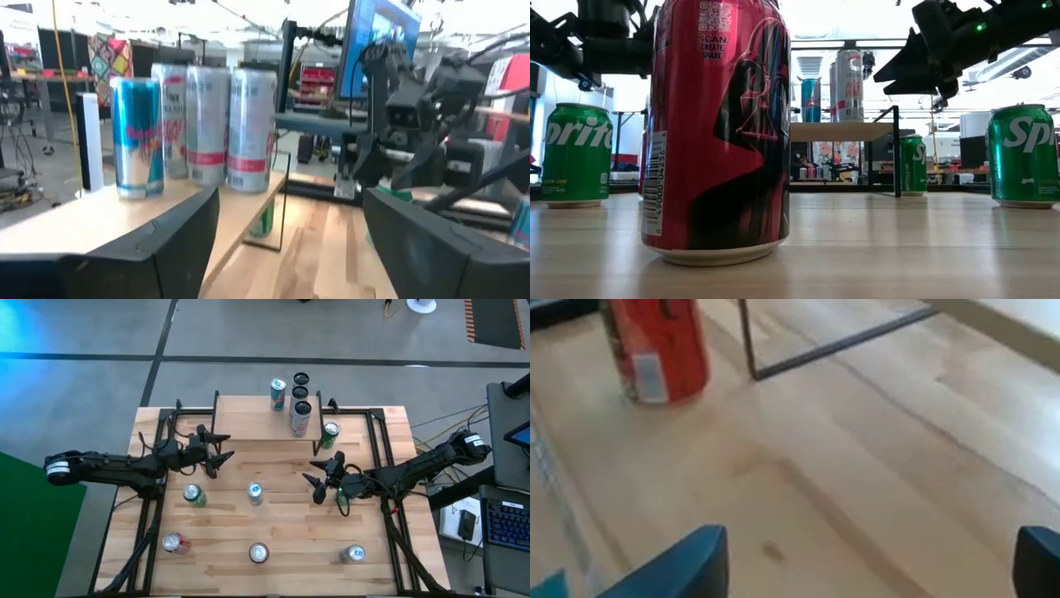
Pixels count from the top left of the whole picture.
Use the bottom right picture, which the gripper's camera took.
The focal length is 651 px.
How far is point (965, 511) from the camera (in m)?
0.367
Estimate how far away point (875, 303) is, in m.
0.586
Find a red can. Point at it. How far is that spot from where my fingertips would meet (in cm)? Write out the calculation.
Where the fingertips would meet: pixel (893, 561), depth: about 10.9 cm
Red can: pixel (646, 303), depth: about 41.7 cm
Forward = object depth - fingertip depth = 41.7 - 10.9 = 30.8 cm
Right of the fingertips: about -12.9 cm
Down from the fingertips: about -11.3 cm
Distance = sqrt(forward^2 + right^2 + down^2) = sqrt(30.8^2 + (-12.9)^2 + (-11.3)^2) = 35.3 cm
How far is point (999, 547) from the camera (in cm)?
34.4
